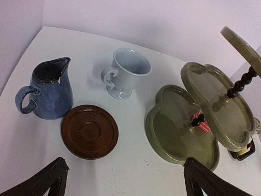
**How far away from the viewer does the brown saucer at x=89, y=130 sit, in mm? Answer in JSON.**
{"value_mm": 249}

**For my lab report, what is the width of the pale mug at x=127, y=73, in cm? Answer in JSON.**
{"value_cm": 6.9}

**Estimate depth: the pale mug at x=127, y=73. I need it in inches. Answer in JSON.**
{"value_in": 10.1}

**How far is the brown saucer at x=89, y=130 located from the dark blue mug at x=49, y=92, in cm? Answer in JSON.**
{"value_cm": 10.3}

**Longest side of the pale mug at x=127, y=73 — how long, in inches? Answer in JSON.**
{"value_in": 4.6}

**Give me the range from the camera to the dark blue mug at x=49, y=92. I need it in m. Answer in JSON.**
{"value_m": 0.198}

